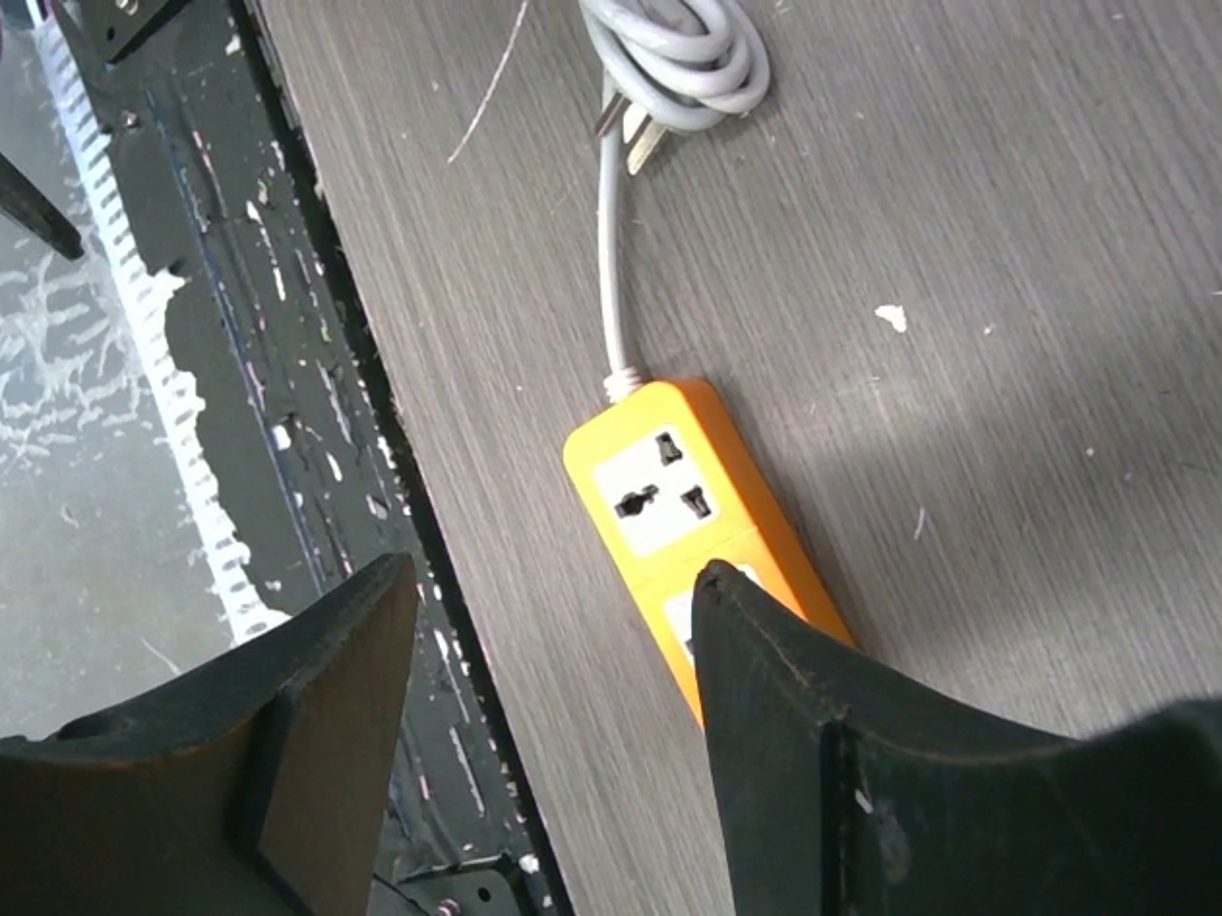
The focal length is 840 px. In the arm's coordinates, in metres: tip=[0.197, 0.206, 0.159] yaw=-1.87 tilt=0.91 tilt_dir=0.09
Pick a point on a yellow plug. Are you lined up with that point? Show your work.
Yellow plug: pixel (657, 459)
Where the gripper would land if lowered vertically: (726, 512)
Gap right in the picture ≈ -0.022 m
Gap up in the picture ≈ 0.015 m
Picture right, in the arm's axes = (cos(yaw), sin(yaw)) = (cos(-1.87), sin(-1.87)) = (-0.295, -0.956)
Picture up, in the arm's axes = (-sin(yaw), cos(yaw)) = (0.956, -0.295)
Move = gap right × picture right + gap up × picture up = -0.022 × (-0.295, -0.956) + 0.015 × (0.956, -0.295) = (0.021, 0.017) m
Target = tip + move = (0.197, 0.206) + (0.021, 0.017) = (0.218, 0.223) m
Distance to move = √(0.021² + 0.017²) = 0.027 m
Lined up (within 0.02 m)? 0.027 ≥ 0.02, so no
